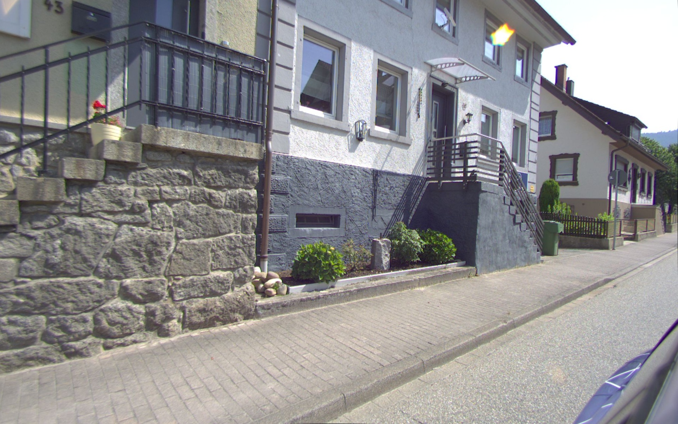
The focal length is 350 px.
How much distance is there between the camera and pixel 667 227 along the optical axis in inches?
844

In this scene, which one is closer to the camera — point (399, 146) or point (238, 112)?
point (238, 112)

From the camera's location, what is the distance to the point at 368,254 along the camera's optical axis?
5.93 m

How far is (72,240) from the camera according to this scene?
296cm

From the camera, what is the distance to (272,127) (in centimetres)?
546

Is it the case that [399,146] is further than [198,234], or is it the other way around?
[399,146]

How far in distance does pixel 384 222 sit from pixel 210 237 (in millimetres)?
4118

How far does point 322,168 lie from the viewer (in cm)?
611

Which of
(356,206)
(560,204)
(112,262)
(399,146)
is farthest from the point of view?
(560,204)

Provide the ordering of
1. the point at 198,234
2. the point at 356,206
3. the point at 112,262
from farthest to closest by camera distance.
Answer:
the point at 356,206 > the point at 198,234 > the point at 112,262

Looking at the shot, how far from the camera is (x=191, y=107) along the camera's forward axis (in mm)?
3464

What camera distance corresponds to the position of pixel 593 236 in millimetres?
13745

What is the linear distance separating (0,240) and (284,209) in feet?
11.3

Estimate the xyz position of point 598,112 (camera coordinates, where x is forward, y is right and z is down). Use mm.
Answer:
(19163, 14413, -5001)

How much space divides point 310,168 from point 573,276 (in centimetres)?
592

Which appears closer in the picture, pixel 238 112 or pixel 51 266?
pixel 51 266

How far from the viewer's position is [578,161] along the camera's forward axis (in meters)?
18.3

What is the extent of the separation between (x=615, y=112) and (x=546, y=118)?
484cm

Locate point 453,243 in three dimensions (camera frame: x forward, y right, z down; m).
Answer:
(6.96, 2.38, 0.67)

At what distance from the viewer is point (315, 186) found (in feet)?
19.8

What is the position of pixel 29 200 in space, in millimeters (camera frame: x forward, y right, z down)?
(2796, -2429, -59)

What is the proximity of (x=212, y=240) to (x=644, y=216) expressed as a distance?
2522 cm

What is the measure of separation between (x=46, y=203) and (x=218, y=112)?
5.52 ft
